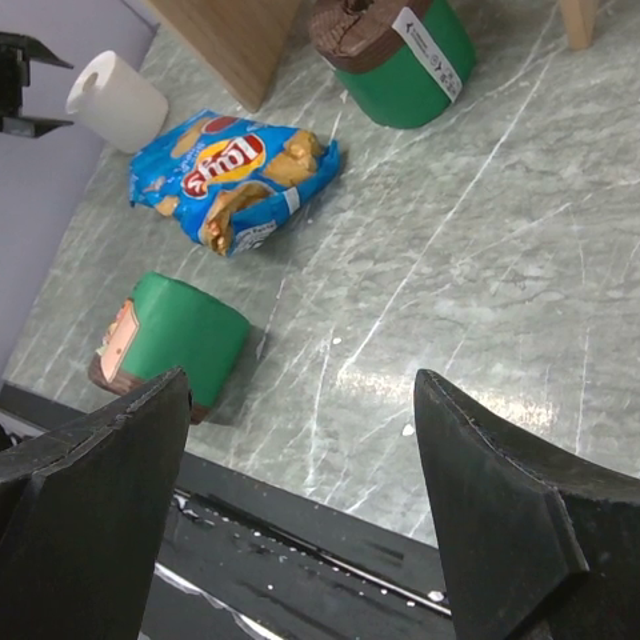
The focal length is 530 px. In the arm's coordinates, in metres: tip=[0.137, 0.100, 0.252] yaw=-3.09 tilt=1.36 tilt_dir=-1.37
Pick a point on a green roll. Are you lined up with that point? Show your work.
Green roll: pixel (354, 34)
Going straight down, the gripper lands at: (530, 483)
Offset right in the picture: about -0.057 m
Offset up in the picture: about 0.351 m
Picture right, in the arm's axes = (cos(yaw), sin(yaw)) = (cos(-3.09), sin(-3.09)) = (-0.999, -0.052)
Picture up, in the arm's axes = (-sin(yaw), cos(yaw)) = (0.052, -0.999)
Move = offset right * picture right + offset up * picture up = -0.057 * (-0.999, -0.052) + 0.351 * (0.052, -0.999) = (0.075, -0.348) m
Goal = tip + move = (0.137, 0.100) + (0.075, -0.348) = (0.212, -0.248) m
Length of the move = sqrt(0.075^2 + (-0.348)^2) = 0.356 m
Lined up (within 0.02 m)? 0.356 >= 0.02, so no
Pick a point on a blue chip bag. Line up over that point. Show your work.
Blue chip bag: pixel (232, 176)
Going straight down, the gripper lands at: (530, 483)
Offset right in the picture: about -0.230 m
Offset up in the picture: about 0.313 m
Picture right, in the arm's axes = (cos(yaw), sin(yaw)) = (cos(-3.09), sin(-3.09)) = (-0.999, -0.052)
Picture up, in the arm's axes = (-sin(yaw), cos(yaw)) = (0.052, -0.999)
Move = offset right * picture right + offset up * picture up = -0.230 * (-0.999, -0.052) + 0.313 * (0.052, -0.999) = (0.246, -0.301) m
Goal = tip + move = (0.137, 0.100) + (0.246, -0.301) = (0.383, -0.201) m
Length of the move = sqrt(0.246^2 + (-0.301)^2) = 0.389 m
Lined up before moving (within 0.02 m)? 0.389 >= 0.02, so no
